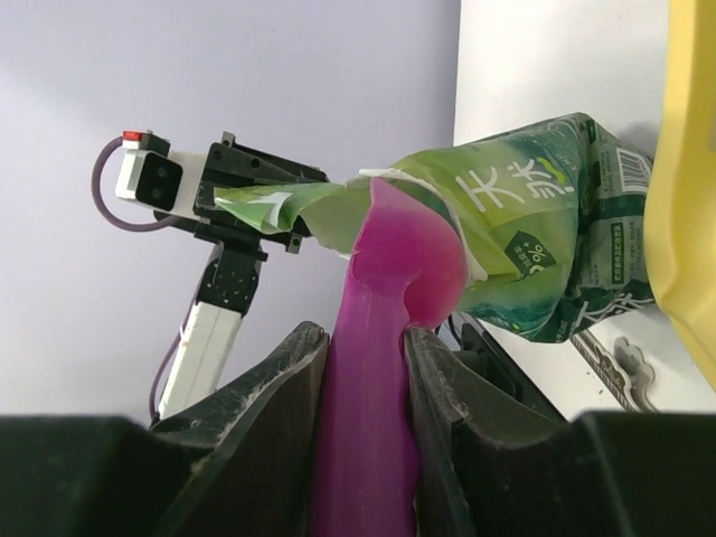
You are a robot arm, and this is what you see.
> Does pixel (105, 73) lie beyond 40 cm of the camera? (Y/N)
Y
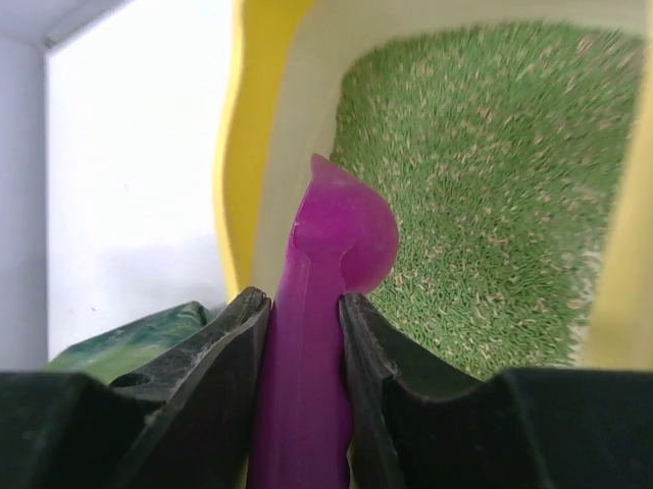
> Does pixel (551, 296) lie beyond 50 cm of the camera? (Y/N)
N
